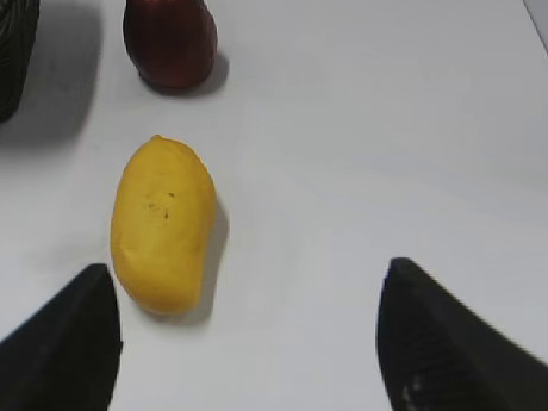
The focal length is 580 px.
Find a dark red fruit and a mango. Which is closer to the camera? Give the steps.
Dark red fruit: at (169, 30), depth ≈ 45.0 cm
Mango: at (162, 223), depth ≈ 34.9 cm
Comparison: 34.9 < 45.0
Closer to the camera: mango
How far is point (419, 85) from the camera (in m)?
0.49
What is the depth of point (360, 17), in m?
0.55
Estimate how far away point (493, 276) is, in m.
0.38
